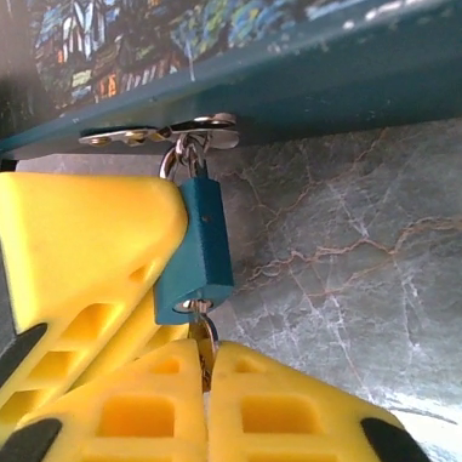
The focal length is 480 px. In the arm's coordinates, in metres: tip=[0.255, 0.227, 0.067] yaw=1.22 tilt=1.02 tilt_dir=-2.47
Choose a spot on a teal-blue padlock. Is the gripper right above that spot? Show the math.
Teal-blue padlock: pixel (194, 250)
Going straight down, the gripper lands at: (372, 323)
Offset right in the image ~ -0.006 m
Offset up in the image ~ 0.022 m
Image right, in the arm's axes = (cos(yaw), sin(yaw)) = (cos(1.22), sin(1.22)) = (0.344, 0.939)
Image up, in the arm's axes = (-sin(yaw), cos(yaw)) = (-0.939, 0.344)
Move = offset right * image right + offset up * image up = -0.006 * (0.344, 0.939) + 0.022 * (-0.939, 0.344) = (-0.023, 0.002) m
Target = tip + move = (0.255, 0.227) + (-0.023, 0.002) = (0.232, 0.229) m
Distance to move = sqrt((-0.023)**2 + 0.002**2) = 0.023 m
Lined up (within 0.02 m)? 0.023 >= 0.02, so no
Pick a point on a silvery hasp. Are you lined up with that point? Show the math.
Silvery hasp: pixel (161, 132)
Going straight down, the gripper lands at: (372, 323)
Offset right in the image ~ -0.010 m
Offset up in the image ~ 0.047 m
Image right, in the arm's axes = (cos(yaw), sin(yaw)) = (cos(1.22), sin(1.22)) = (0.344, 0.939)
Image up, in the arm's axes = (-sin(yaw), cos(yaw)) = (-0.939, 0.344)
Move = offset right * image right + offset up * image up = -0.010 * (0.344, 0.939) + 0.047 * (-0.939, 0.344) = (-0.048, 0.007) m
Target = tip + move = (0.255, 0.227) + (-0.048, 0.007) = (0.207, 0.234) m
Distance to move = sqrt((-0.048)**2 + 0.007**2) = 0.049 m
Lined up (within 0.02 m)? 0.049 >= 0.02, so no
